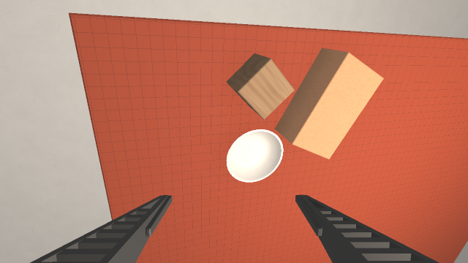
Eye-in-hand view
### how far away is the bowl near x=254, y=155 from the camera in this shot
14.2 inches

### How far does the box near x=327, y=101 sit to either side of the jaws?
4.7 inches right

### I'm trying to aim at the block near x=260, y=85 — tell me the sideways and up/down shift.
1.2 inches right, 3.0 inches up

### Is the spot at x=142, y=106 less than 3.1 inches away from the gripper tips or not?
no

